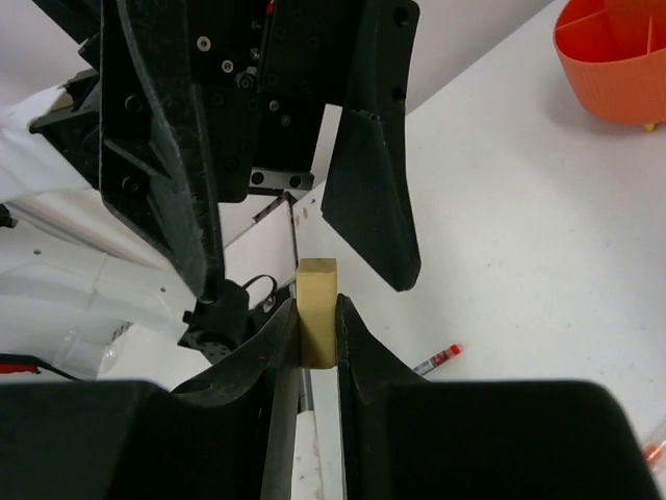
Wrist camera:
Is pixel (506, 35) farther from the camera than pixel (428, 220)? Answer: Yes.
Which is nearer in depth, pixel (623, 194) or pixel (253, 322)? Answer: Pixel (623, 194).
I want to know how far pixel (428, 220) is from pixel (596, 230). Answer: 182 mm.
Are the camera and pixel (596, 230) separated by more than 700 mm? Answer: No.
